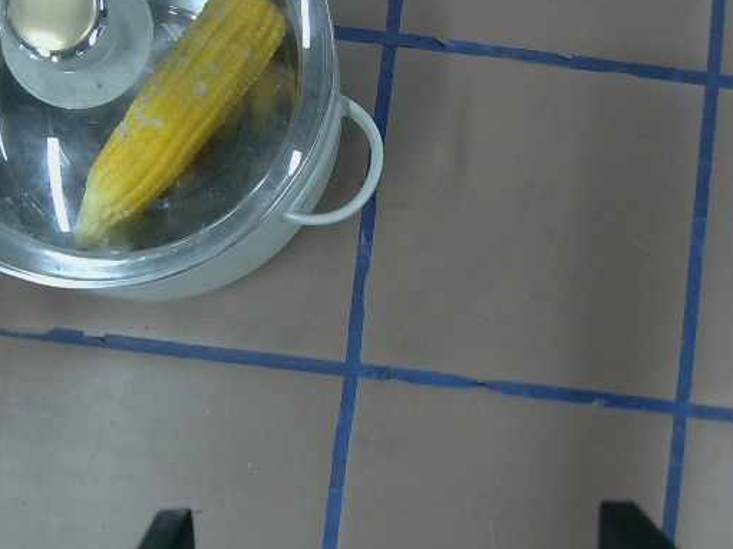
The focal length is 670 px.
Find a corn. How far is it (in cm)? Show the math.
Position in the image: (220, 56)
Endpoints: (139, 95), (202, 144)
Span in pixels = sqrt((202 - 139)^2 + (144 - 95)^2) = 80 px
Real span: about 4.4 cm
Depth = focal length * real span / span in pixels = 670 * 4.4 / 80 = 36.9 cm
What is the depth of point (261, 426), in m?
0.467
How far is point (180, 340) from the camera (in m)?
0.468
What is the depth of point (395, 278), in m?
0.472
